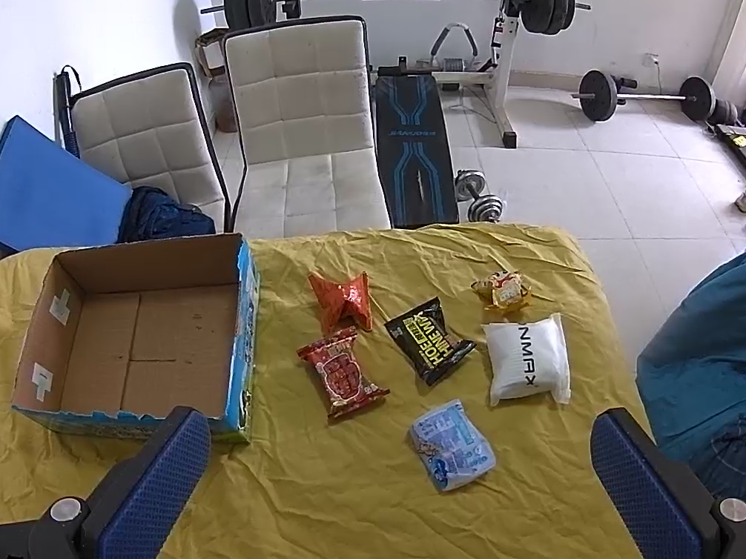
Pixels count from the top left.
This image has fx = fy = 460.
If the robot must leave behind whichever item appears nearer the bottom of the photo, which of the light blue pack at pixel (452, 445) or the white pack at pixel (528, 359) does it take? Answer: The white pack
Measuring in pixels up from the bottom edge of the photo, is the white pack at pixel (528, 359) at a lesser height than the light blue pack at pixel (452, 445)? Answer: No
